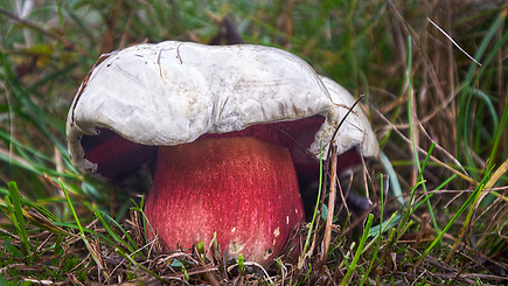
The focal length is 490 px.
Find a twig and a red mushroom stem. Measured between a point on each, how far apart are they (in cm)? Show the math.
Twig: at (331, 202), depth ≈ 25.6 cm
Red mushroom stem: at (224, 197), depth ≈ 28.0 cm
Offset in the image plane ≈ 5.3 cm
Depth offset = 28.0 − 25.6 = 2.4 cm
Straight-line distance = √(offset in the image plane² + depth offset²) = √(5.3² + 2.4²) = 5.8 cm
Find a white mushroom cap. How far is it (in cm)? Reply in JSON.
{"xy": [209, 97], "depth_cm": 24.2}
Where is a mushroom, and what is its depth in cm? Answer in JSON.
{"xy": [216, 139], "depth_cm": 28.7}
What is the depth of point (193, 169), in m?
0.287
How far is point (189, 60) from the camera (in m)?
0.252
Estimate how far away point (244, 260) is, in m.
0.273
